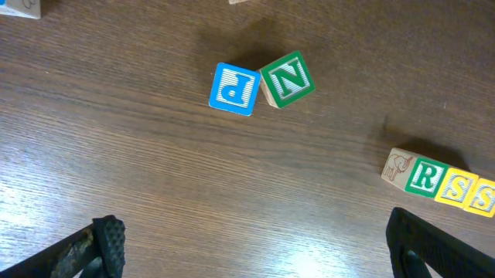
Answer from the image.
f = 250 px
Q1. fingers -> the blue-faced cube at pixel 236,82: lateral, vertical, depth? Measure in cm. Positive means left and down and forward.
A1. (0.7, -3.2, 9.8)

